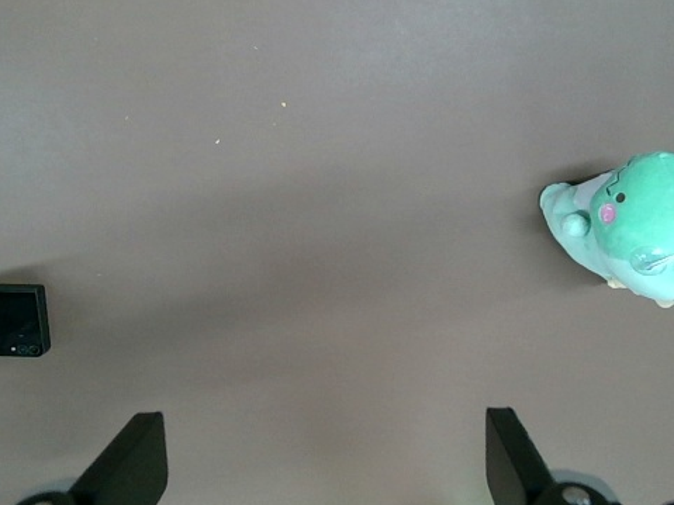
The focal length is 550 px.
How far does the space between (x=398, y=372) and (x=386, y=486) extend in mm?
156

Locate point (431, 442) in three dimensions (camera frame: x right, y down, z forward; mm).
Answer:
(115, 229, 666)

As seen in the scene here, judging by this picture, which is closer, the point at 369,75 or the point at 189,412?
the point at 369,75

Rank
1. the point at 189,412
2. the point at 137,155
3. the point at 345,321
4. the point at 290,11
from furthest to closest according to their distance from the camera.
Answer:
the point at 189,412
the point at 345,321
the point at 137,155
the point at 290,11

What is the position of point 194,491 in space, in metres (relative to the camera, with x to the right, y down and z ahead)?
(-0.176, 0.297, 0.701)

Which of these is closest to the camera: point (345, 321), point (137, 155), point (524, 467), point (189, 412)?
point (524, 467)

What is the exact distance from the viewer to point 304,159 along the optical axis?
57.7 centimetres

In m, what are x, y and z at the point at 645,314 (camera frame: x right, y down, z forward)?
(0.351, 0.071, 0.606)

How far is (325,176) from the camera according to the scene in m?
0.580

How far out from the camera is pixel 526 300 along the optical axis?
0.608m

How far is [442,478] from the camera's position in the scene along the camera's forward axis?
0.680 meters

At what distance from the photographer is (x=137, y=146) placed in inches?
22.91

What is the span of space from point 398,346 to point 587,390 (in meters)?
0.230

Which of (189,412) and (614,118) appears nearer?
(614,118)

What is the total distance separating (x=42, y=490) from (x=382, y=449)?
426 mm

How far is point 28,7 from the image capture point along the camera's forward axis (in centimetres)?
54.7

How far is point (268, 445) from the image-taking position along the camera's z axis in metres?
0.677

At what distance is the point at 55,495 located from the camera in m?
0.114

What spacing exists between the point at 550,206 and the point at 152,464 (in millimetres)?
490

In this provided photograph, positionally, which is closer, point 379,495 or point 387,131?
point 387,131

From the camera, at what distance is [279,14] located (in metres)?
0.536

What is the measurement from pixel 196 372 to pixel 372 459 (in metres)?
0.237

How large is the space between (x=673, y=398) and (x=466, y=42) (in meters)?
0.481
